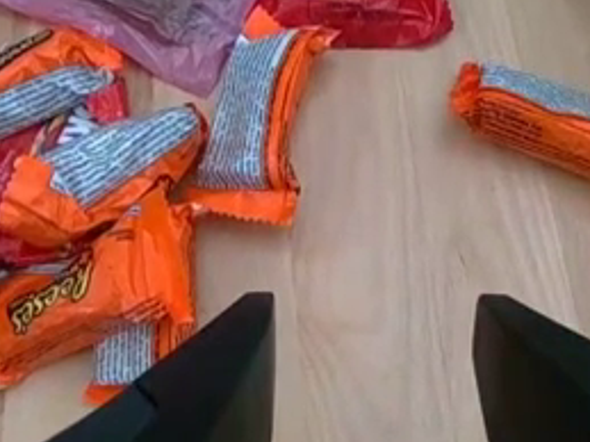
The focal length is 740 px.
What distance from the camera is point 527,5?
0.941 ft

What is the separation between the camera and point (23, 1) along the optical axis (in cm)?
27.7

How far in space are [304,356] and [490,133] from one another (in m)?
0.101

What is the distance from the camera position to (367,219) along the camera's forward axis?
0.255 metres

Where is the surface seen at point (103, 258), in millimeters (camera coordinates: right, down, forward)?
(-56, 11, 218)

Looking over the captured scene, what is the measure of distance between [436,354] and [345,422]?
37mm

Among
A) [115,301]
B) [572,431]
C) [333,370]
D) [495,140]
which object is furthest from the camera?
[495,140]

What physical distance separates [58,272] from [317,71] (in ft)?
0.392

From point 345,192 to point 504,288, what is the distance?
0.064m

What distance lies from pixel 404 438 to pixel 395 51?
0.142 metres

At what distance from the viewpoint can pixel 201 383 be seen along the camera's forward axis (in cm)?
7.4

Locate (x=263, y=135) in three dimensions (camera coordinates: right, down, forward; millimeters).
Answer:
(-10, -29, 243)

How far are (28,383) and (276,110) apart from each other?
0.389ft

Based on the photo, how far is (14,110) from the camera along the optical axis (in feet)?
0.806

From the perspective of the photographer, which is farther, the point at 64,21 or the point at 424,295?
the point at 64,21

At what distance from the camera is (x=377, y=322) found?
243mm

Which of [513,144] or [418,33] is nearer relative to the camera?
[513,144]

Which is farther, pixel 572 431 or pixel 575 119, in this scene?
pixel 575 119

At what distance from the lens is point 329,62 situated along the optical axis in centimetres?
27.7

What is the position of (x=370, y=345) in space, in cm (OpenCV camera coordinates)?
(2.5, 4.0, 24.0)

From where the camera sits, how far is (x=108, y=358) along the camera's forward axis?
226mm

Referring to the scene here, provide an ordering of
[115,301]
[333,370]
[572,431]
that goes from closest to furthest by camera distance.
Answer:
[572,431], [115,301], [333,370]

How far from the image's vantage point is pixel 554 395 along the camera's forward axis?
0.078 metres
